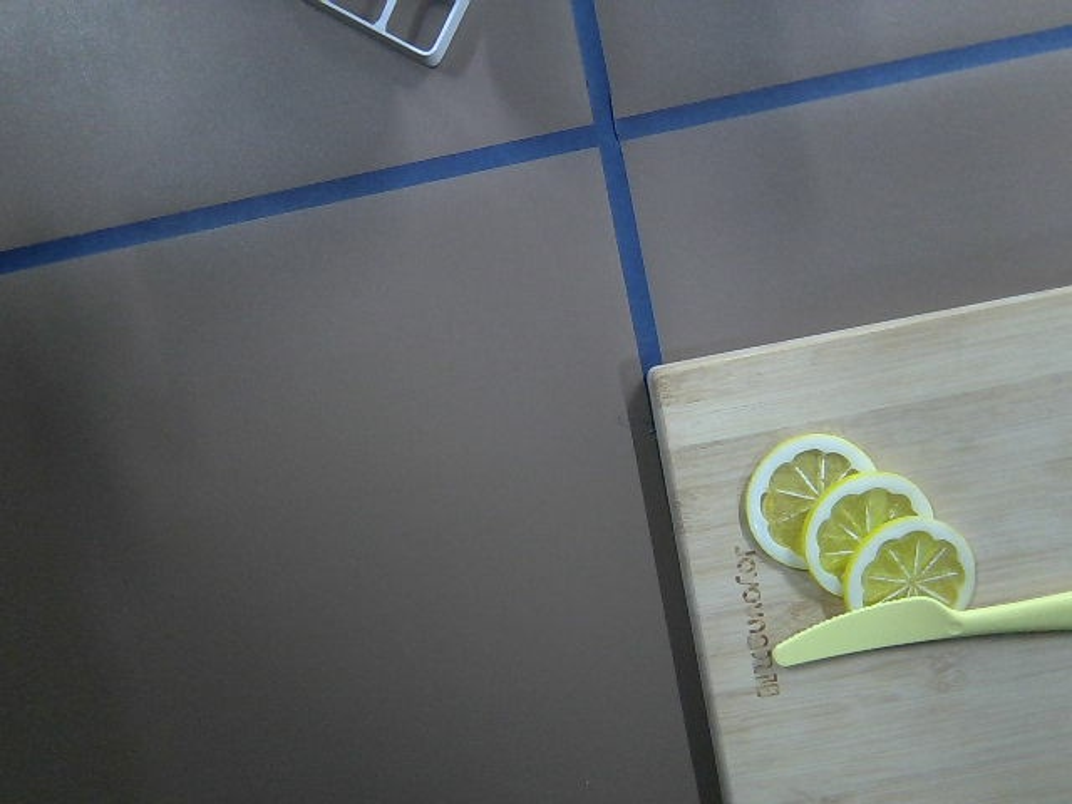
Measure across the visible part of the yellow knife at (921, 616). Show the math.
Physical span ≈ 2.0 cm
Edge pixels: (919, 597), (924, 641)
Span in pixels = sqrt((924 - 919)^2 + (641 - 597)^2) = 44 px
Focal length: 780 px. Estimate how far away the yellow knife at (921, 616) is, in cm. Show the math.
Depth = focal length * physical span / span in pixels = 780 * 2.0 / 44 = 35.5 cm
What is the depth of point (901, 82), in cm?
33.9
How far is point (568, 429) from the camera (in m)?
0.350
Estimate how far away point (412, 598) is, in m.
0.354
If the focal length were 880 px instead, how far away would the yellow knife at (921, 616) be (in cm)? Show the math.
Depth = focal length * physical span / span in pixels = 880 * 2.0 / 44 = 40.0 cm
